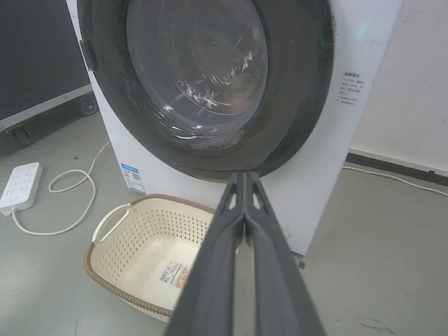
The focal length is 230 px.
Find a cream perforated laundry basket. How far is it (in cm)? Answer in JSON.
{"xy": [139, 260], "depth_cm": 61.0}
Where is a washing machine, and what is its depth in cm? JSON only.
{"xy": [232, 80], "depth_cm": 43.5}
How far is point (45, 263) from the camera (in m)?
0.602
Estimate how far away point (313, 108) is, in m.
0.325
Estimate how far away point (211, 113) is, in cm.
50.5
